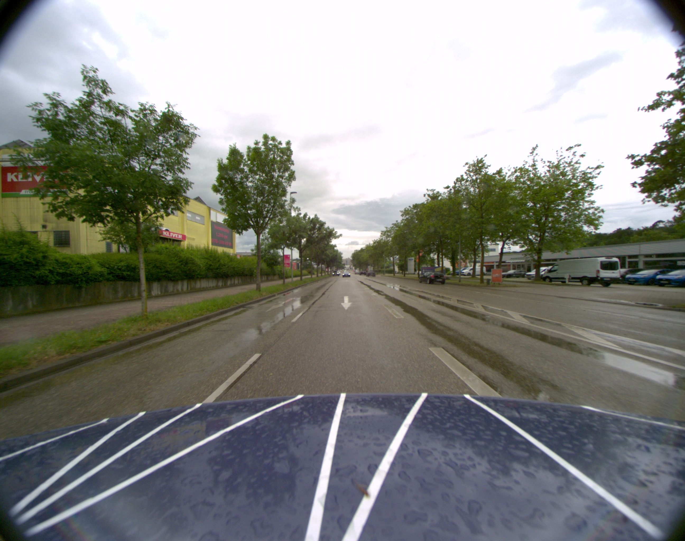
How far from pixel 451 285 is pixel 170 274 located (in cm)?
2313

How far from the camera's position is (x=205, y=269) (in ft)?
62.4

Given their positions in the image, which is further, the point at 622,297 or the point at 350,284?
the point at 350,284

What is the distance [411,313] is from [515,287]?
16.3m

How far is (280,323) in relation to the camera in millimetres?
8130

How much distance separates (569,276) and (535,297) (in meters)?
10.5

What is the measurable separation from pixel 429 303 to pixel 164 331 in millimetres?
10155

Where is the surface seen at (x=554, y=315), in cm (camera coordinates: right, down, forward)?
(722, 144, 823)

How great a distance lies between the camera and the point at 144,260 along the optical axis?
45.7ft

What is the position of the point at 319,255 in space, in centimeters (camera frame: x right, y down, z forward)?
(-490, -358, 4787)

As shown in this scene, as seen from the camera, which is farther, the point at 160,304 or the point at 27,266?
the point at 160,304

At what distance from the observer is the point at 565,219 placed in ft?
71.5

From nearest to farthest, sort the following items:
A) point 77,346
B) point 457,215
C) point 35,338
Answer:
point 77,346 < point 35,338 < point 457,215

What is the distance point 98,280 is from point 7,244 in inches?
124

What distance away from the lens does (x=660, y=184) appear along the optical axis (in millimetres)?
8297

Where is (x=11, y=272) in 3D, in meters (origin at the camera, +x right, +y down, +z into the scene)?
(-11.28, -0.02, 8.16)

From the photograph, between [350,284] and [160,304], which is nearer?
[160,304]

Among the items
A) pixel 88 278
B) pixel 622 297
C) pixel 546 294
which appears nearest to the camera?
pixel 88 278

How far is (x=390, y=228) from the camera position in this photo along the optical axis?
59954 mm

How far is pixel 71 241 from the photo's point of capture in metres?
19.4

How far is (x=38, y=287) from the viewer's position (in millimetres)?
9086

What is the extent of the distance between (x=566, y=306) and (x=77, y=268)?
2090 cm

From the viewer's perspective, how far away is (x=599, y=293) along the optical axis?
14.5 meters
